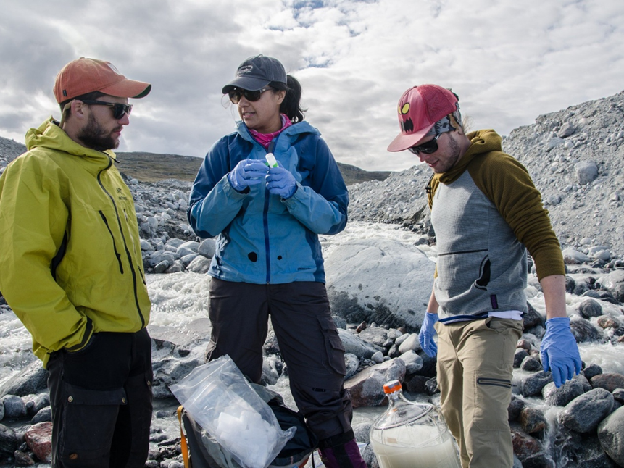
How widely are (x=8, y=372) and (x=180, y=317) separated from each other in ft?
8.19

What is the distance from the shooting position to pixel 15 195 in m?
2.20

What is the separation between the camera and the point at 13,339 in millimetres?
6648

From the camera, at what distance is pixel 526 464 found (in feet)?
11.1

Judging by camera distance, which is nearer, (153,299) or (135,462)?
(135,462)

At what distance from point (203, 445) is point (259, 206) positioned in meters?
1.19

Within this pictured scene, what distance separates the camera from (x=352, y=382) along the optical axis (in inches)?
180

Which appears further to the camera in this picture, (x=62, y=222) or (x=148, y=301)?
(x=148, y=301)

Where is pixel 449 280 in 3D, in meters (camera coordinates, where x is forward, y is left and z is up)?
(2.61, -0.72, -0.24)

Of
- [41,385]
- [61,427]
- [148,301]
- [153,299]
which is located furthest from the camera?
[153,299]

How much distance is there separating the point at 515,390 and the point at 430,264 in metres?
2.89

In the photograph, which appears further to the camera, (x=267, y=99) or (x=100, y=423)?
(x=267, y=99)

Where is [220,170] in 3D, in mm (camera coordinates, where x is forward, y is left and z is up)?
(2867, 523, 363)

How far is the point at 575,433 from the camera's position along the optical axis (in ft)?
11.8

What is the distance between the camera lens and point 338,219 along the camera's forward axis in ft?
9.03

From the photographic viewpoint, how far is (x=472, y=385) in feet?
7.58

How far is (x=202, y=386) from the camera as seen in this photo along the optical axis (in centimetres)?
239

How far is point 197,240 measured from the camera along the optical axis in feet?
48.2

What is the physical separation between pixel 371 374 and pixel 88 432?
2.73 m

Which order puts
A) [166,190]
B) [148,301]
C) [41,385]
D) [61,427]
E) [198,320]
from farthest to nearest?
[166,190] > [198,320] > [41,385] > [148,301] > [61,427]

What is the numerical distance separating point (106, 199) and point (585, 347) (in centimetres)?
522

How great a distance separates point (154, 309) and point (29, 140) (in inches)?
234

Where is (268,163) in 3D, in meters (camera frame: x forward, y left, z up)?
(2.59, 0.22, 0.37)
